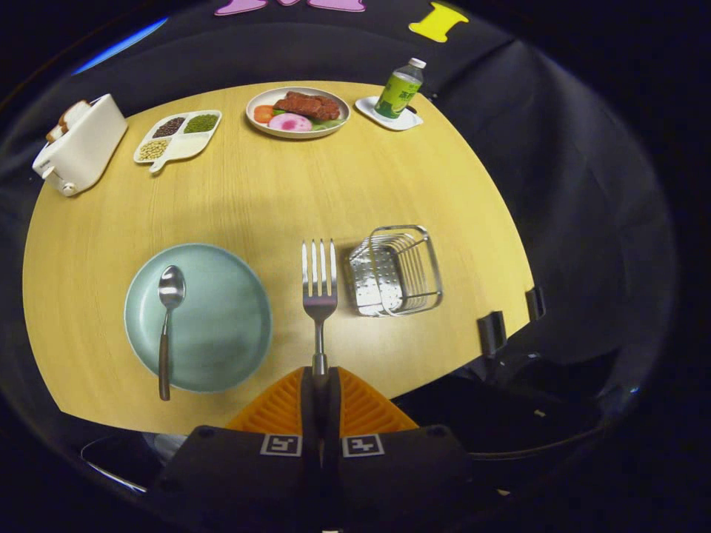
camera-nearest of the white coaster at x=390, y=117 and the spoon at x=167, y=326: spoon
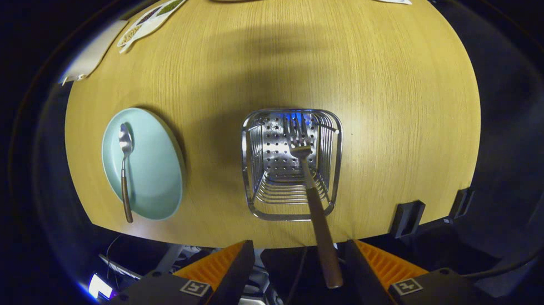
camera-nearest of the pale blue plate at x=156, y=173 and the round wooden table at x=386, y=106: round wooden table
